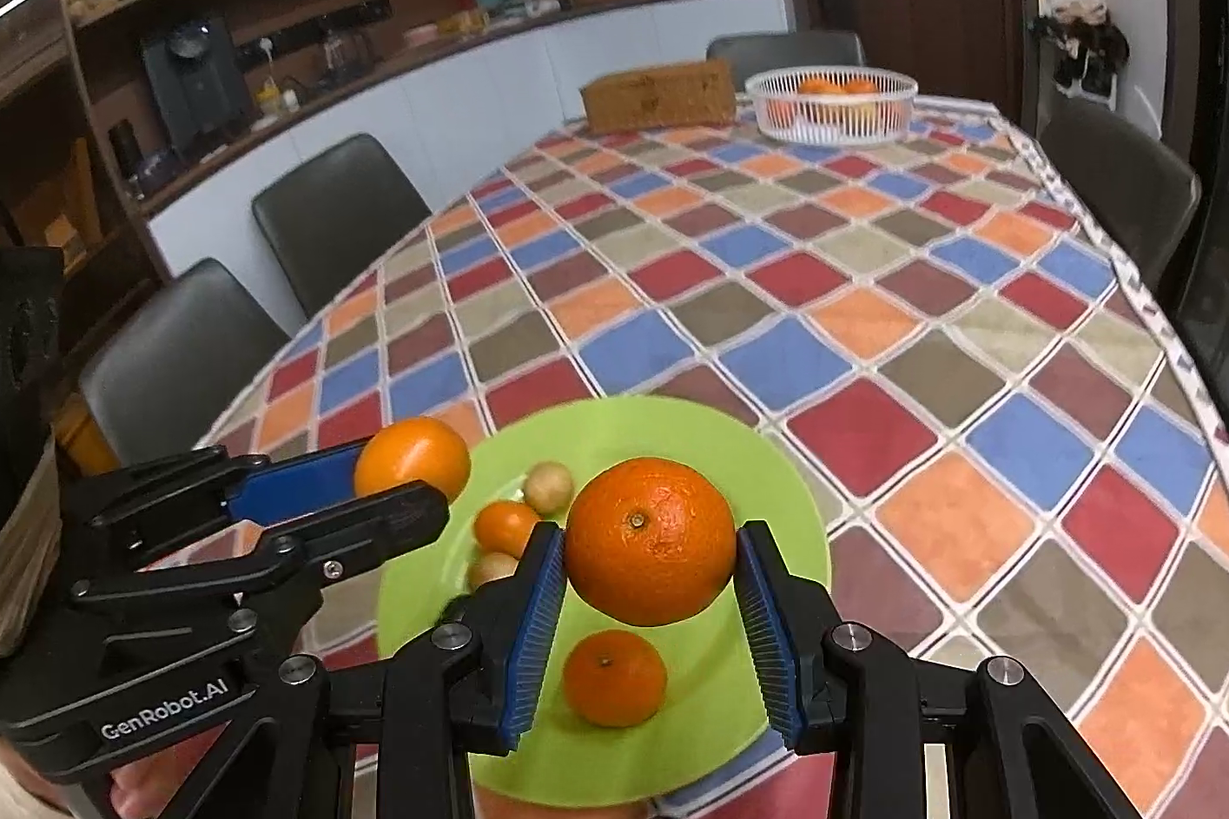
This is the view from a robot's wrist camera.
From the look of it, the bigger orange located at (649, 531) is 11.0 centimeters from the camera.
The true width of the bigger orange located at (649, 531) is 3.8 centimeters.
The camera depth at the small orange located at (615, 672) is 17.8 centimeters.
Taking depth into account, the bigger orange located at (649, 531) and the small orange located at (615, 672) are 10.1 centimeters apart.
